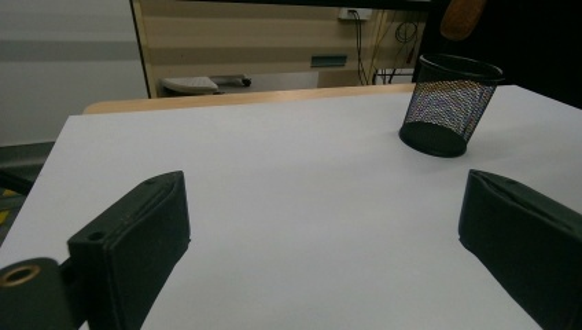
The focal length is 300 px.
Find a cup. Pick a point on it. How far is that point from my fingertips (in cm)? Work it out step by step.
Where the fingertips would meet: at (316, 184), depth ≈ 11.4 cm
Cup: at (450, 103), depth ≈ 32.2 cm
Forward = object depth - fingertip depth = 32.2 - 11.4 = 20.8 cm
Right of the fingertips ≈ 16.4 cm
Down from the fingertips ≈ -7.4 cm
Total distance = √(forward² + right² + down²) = √(20.8² + 16.4² + (-7.4)²) = 27.5 cm
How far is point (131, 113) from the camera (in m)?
0.380
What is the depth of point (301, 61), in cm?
152.1
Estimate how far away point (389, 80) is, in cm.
174.9
